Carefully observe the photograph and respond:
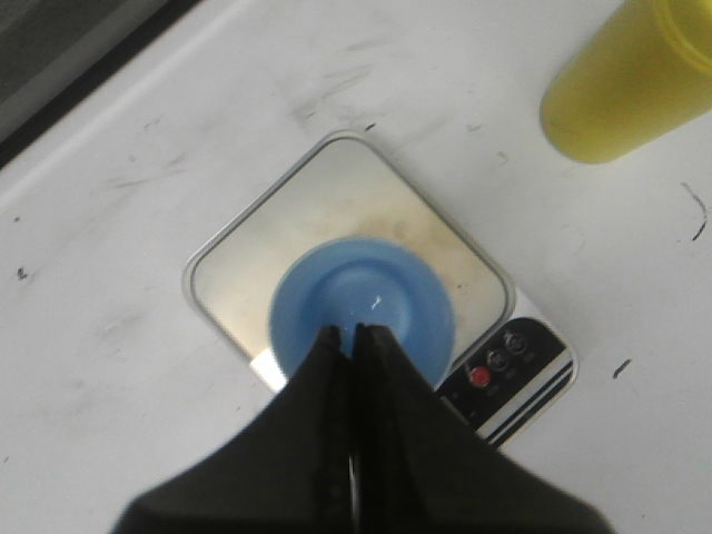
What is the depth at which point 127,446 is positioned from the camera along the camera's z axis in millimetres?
332

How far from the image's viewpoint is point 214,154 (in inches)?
13.55

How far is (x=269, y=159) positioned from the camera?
0.34m

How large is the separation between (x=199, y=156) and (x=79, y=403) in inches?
6.59

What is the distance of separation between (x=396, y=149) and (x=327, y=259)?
143mm

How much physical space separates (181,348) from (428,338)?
7.08 inches

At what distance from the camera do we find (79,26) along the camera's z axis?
0.29 meters

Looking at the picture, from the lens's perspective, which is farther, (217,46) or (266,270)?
(217,46)

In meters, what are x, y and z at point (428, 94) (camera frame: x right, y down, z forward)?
(0.045, -0.093, 0.345)

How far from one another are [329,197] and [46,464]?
9.33 inches

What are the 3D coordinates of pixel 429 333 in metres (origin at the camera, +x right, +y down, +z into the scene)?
(0.030, 0.037, 0.221)

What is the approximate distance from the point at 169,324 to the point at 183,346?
1.6 cm

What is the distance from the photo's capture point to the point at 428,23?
0.35 metres

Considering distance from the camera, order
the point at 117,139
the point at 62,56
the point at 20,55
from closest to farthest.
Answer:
the point at 20,55
the point at 62,56
the point at 117,139

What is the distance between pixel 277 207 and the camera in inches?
11.89

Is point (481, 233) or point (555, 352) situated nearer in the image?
point (555, 352)

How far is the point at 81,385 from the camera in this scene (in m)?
0.34

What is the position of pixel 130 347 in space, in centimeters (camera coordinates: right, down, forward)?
(-13.9, 6.5, 33.6)

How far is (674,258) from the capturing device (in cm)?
33.2

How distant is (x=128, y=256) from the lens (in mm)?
341

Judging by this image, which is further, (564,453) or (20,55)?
(564,453)

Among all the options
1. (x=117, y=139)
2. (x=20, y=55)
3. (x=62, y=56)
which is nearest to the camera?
(x=20, y=55)

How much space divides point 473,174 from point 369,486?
0.906ft
